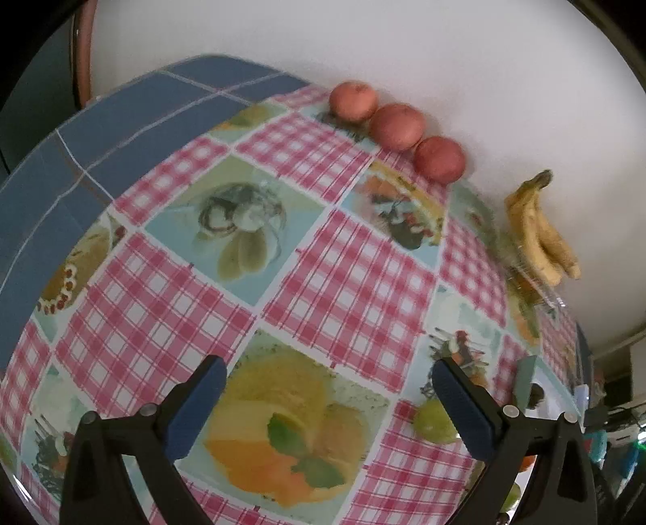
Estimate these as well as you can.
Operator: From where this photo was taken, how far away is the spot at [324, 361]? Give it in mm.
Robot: 166 millimeters
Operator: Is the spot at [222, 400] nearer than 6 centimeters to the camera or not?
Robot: no
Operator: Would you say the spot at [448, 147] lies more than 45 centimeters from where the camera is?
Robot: no
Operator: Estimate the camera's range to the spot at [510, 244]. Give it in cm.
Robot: 26.2 centimeters
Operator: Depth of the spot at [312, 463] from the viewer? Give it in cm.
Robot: 13.4 centimeters
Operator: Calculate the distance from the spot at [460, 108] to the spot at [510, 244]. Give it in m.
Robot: 0.231 meters
